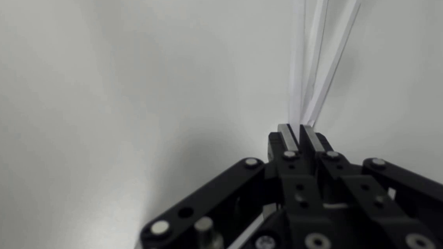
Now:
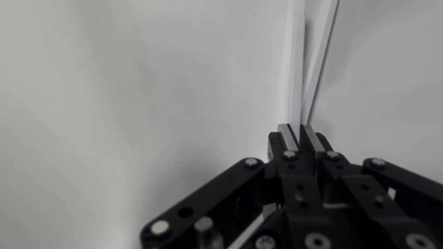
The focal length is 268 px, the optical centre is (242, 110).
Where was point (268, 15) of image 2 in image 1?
[296, 17]
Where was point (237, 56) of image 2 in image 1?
[263, 51]
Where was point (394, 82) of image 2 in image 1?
[395, 86]
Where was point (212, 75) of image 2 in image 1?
[239, 65]
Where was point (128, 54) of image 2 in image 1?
[167, 40]
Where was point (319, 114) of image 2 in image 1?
[327, 107]
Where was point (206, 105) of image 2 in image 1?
[230, 91]
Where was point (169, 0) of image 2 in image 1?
out of view
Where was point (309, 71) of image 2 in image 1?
[324, 69]
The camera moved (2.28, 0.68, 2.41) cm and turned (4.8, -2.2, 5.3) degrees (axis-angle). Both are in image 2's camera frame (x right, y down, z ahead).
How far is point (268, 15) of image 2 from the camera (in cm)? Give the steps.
Same point in image 1: (296, 17)
Lens distortion: small
With the camera's turn undone = (296, 17) rotated by (-4.8, 2.2, -5.3) degrees = (298, 36)
Shift in x = 298 − 268 = 30 px
Pixels from centre = 298 − 242 = 56 px
Depth = (focal length × move right − pixels from centre × move ahead) / shift = (268 × 2.28 − 56 × 2.41) / 30 = (611.04 − 134.96) / 30 = 476.08 / 30 = 15.9 cm
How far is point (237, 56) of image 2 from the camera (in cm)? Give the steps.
Same point in image 1: (263, 51)
Lens distortion: small
With the camera's turn undone = (263, 51) rotated by (-4.8, 2.2, -5.3) degrees = (269, 72)
Shift in x = 269 − 237 = 32 px
Pixels from centre = 269 − 242 = 27 px
Depth = (focal length × move right − pixels from centre × move ahead) / shift = (268 × 2.28 − 27 × 2.41) / 32 = (611.04 − 65.07) / 32 = 545.97 / 32 = 17.1 cm
